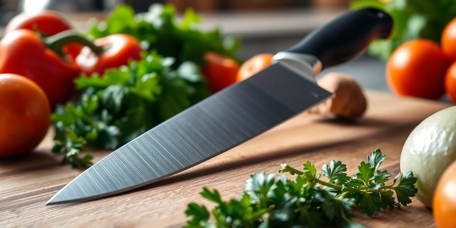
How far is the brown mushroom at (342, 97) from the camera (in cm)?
66.4
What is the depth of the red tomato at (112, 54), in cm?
70.6
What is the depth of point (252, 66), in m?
0.741
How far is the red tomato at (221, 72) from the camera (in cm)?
76.6
